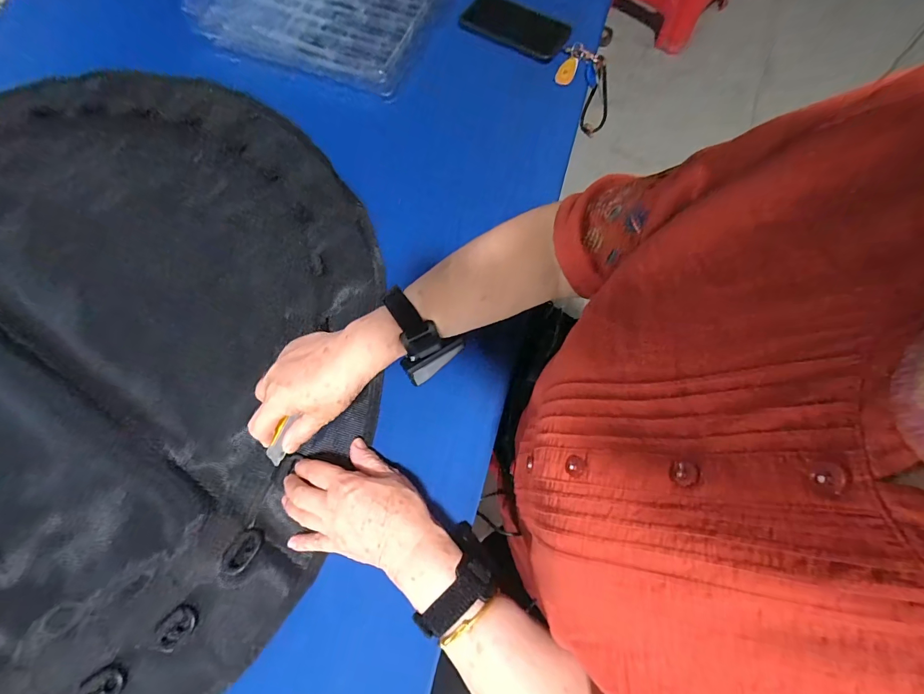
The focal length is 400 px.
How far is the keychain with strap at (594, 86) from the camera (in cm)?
64.9
